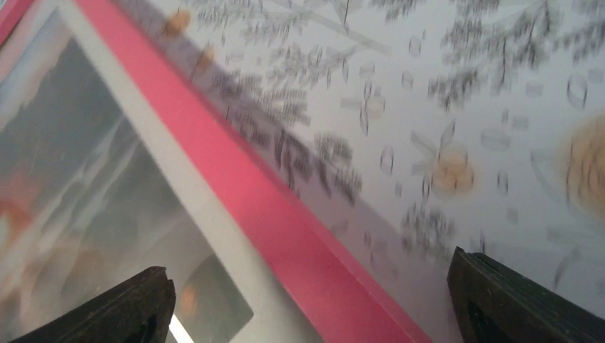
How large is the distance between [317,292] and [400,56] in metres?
0.097

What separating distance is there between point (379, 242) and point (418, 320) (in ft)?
0.090

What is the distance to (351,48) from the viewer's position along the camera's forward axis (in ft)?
0.443

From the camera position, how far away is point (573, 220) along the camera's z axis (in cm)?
8.8

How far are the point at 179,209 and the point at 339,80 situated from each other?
0.099 metres

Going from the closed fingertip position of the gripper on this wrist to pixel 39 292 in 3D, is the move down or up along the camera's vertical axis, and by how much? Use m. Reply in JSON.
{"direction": "down", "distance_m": 0.038}

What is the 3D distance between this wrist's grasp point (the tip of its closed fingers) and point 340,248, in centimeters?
2.2

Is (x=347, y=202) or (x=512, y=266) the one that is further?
(x=347, y=202)

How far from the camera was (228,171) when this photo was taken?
13.2 cm

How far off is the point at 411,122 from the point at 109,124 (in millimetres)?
184

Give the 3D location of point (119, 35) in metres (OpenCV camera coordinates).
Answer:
(-0.116, -0.087, 0.190)

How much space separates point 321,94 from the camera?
5.33 inches

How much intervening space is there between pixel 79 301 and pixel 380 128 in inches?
7.25

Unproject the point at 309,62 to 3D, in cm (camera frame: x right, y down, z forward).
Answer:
(0.3, -5.2, 14.3)

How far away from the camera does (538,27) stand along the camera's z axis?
105 millimetres

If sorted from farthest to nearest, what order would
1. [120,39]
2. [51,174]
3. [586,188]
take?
[51,174] → [120,39] → [586,188]

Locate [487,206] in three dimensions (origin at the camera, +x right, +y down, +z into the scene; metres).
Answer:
(0.059, 0.010, 0.098)

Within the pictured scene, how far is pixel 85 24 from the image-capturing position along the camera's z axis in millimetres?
240

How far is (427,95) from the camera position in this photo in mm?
116

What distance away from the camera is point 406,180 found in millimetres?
111

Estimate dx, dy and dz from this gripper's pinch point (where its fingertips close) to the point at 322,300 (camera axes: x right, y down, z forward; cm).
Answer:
(0.4, 0.9, 0.9)

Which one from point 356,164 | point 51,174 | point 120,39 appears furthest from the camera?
point 51,174

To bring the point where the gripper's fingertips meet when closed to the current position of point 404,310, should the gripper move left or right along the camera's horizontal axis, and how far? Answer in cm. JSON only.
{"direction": "right", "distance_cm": 3.2}

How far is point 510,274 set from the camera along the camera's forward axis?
74 millimetres

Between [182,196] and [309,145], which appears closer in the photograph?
[309,145]

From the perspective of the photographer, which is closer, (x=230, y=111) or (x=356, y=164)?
(x=356, y=164)

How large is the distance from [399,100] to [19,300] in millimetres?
252
